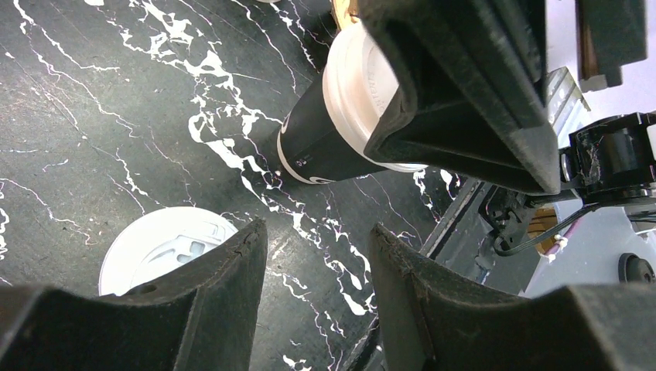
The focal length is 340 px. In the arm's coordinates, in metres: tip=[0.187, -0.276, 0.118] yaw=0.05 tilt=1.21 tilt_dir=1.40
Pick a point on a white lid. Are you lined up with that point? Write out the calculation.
White lid: at (174, 233)
Where the gripper would land if it went straight down: (242, 247)
Gap right in the picture ≈ -0.049 m
Gap up in the picture ≈ 0.003 m
Picture right, in the arm's axes = (cos(yaw), sin(yaw)) = (cos(0.05), sin(0.05)) = (0.999, 0.050)
Picture up, in the arm's axes = (-sin(yaw), cos(yaw)) = (-0.050, 0.999)
Move = gap right * picture right + gap up * picture up = -0.049 * (0.999, 0.050) + 0.003 * (-0.050, 0.999) = (-0.049, 0.001) m
New position = tip + move = (0.187, -0.276) + (-0.049, 0.001) = (0.138, -0.275) m
Length of the move = sqrt((-0.049)^2 + 0.001^2) = 0.049 m
Lined up (within 0.02 m)? 0.049 >= 0.02, so no
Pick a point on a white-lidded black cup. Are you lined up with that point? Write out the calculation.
White-lidded black cup: at (331, 121)
Where the gripper would land if it went straight down: (242, 247)
Gap right in the picture ≈ 0.014 m
Gap up in the picture ≈ 0.060 m
Picture right, in the arm's axes = (cos(yaw), sin(yaw)) = (cos(0.05), sin(0.05)) = (0.999, 0.050)
Picture up, in the arm's axes = (-sin(yaw), cos(yaw)) = (-0.050, 0.999)
Move = gap right * picture right + gap up * picture up = 0.014 * (0.999, 0.050) + 0.060 * (-0.050, 0.999) = (0.011, 0.061) m
New position = tip + move = (0.187, -0.276) + (0.011, 0.061) = (0.198, -0.215) m
Length of the move = sqrt(0.011^2 + 0.061^2) = 0.062 m
Lined up (within 0.02 m)? 0.062 >= 0.02, so no
